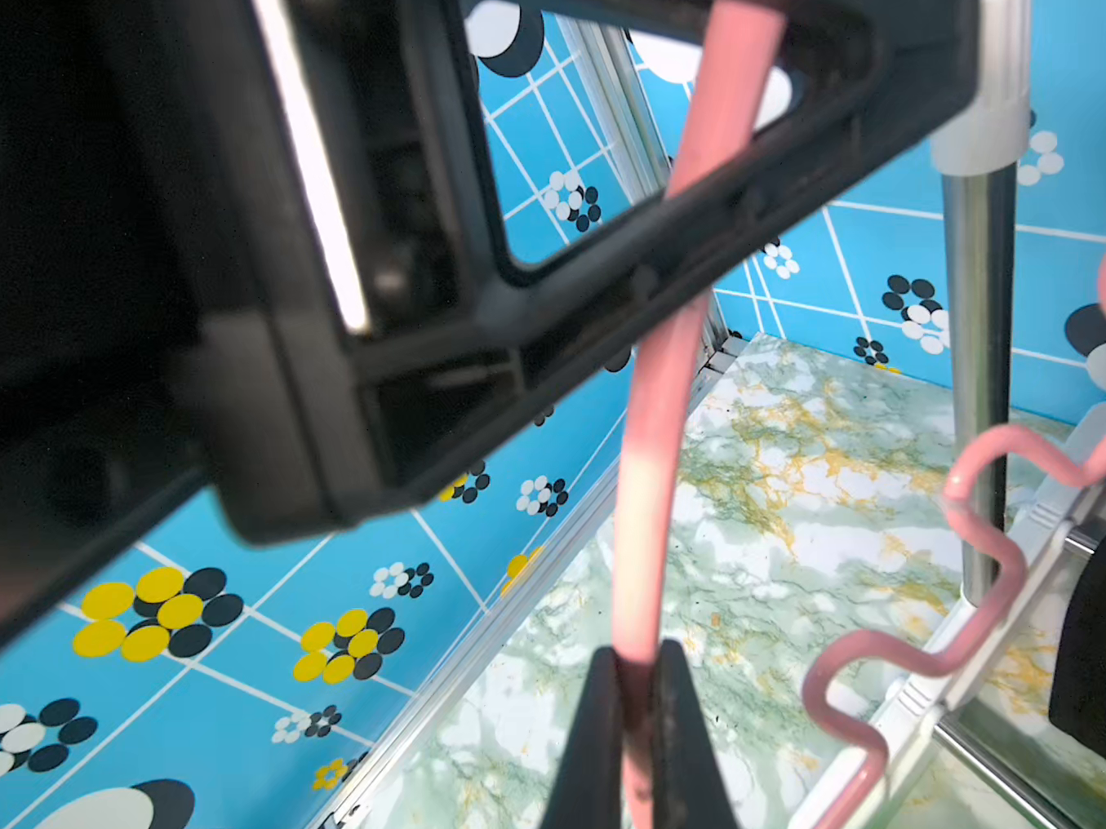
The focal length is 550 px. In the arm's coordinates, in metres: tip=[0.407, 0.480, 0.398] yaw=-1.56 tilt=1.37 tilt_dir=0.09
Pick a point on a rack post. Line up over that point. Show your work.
Rack post: pixel (970, 285)
Where the gripper would land: (616, 677)
Error right in the image ≈ 0.122 m
Error up in the image ≈ 0.141 m
Image right, in the arm's axes = (cos(yaw), sin(yaw)) = (cos(-1.56), sin(-1.56)) = (0.011, -1.000)
Image up, in the arm's axes = (-sin(yaw), cos(yaw)) = (1.000, 0.011)
Move = error right × image right + error up × image up = 0.122 × (0.011, -1.000) + 0.141 × (1.000, 0.011) = (0.142, -0.120) m
New position = tip + move = (0.407, 0.480) + (0.142, -0.120) = (0.549, 0.360) m
Length of the move = √(0.142² + (-0.120)²) = 0.186 m
Already lined up (within 0.02 m)? 0.186 ≥ 0.02, so no
